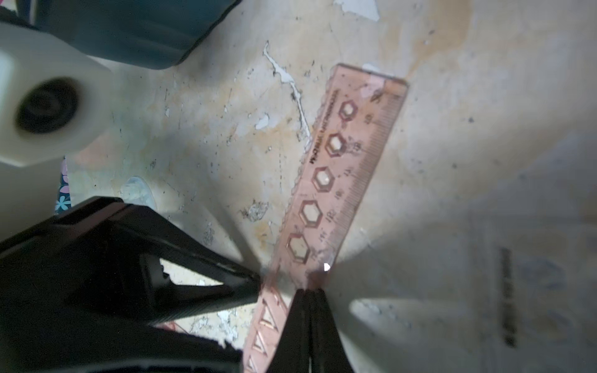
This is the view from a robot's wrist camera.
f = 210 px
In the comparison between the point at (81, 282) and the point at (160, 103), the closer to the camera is the point at (81, 282).
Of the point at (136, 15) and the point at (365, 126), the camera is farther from the point at (136, 15).
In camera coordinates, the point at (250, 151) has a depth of 4.6 inches.
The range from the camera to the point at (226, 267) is 4.2 inches.
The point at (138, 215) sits 4.1 inches from the camera.
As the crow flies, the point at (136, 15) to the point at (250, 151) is 3.4 inches.
